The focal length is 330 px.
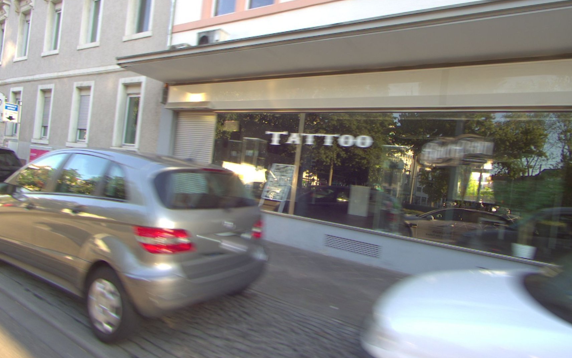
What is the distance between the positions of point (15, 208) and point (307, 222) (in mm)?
4694

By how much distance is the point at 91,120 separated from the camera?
1168 centimetres

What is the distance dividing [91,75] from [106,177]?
10.8 meters

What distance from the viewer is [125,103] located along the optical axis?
11.0m

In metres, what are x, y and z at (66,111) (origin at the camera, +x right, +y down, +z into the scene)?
(-8.32, -2.44, 12.64)

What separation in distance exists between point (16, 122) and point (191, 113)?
389 inches

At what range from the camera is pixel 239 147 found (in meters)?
10.0

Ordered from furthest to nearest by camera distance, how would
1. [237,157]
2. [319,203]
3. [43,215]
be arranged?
[319,203] → [237,157] → [43,215]

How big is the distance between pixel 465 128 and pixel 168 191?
32.2 feet

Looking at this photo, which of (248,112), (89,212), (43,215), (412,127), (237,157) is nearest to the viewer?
(89,212)

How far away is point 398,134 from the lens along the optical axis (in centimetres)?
1240

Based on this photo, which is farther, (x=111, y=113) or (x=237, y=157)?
(x=111, y=113)

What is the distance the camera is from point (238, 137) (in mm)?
10079

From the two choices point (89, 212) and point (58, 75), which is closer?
point (89, 212)

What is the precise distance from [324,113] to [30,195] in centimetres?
502

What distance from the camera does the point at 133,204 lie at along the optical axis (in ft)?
8.94

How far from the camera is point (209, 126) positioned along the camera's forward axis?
28.7 ft

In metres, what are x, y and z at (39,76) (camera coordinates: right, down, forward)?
(-10.22, -4.05, 13.87)

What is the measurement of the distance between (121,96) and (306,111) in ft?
23.2

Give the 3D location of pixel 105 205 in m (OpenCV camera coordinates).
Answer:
(-1.58, 0.23, 2.90)

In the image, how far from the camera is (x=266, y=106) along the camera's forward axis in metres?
7.49

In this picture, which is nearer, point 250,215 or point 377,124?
point 250,215

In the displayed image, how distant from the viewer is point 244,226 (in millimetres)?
3368
